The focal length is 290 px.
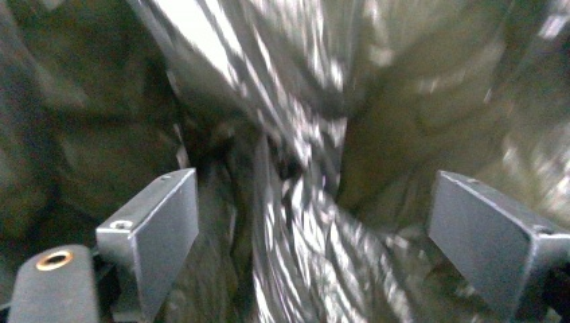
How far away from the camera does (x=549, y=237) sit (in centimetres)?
5.8

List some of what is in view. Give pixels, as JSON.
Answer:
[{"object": "shiny bag", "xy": [303, 222]}]
